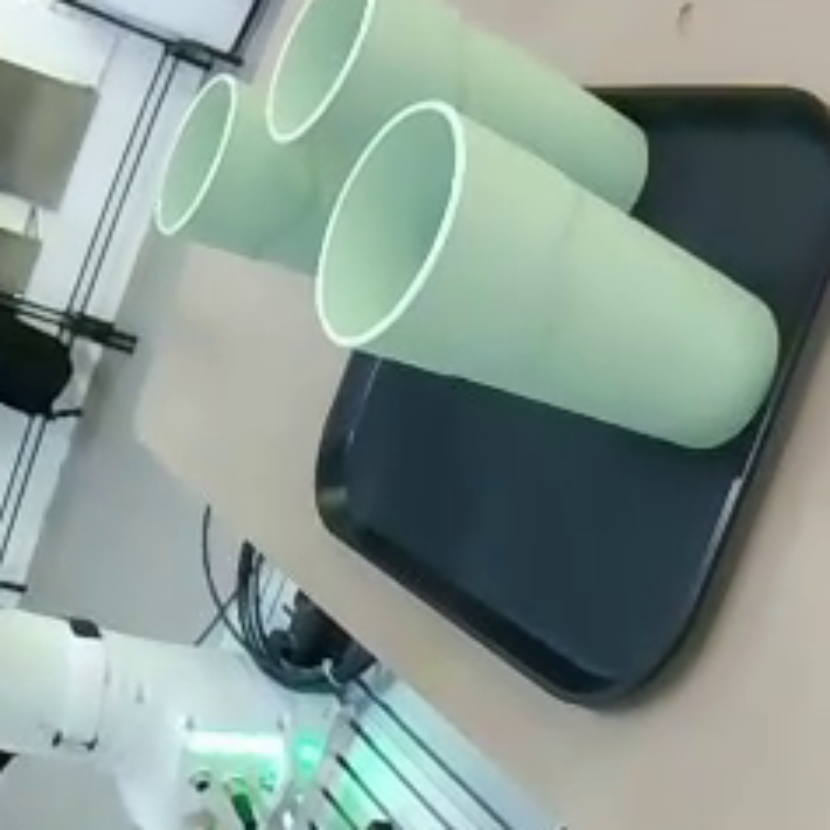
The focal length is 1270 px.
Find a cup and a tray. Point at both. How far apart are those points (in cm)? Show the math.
Cup: pixel (471, 264), depth ≈ 37.9 cm
Tray: pixel (555, 534), depth ≈ 55.4 cm
Difference across the image ≈ 8.8 cm
Depth difference = 55.4 - 37.9 = 17.5 cm
Total distance = sqrt(difference across the image^2 + depth difference^2) = sqrt(8.8^2 + 17.5^2) = 19.6 cm
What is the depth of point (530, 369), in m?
0.418
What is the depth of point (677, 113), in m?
0.533
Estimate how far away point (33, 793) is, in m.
4.010
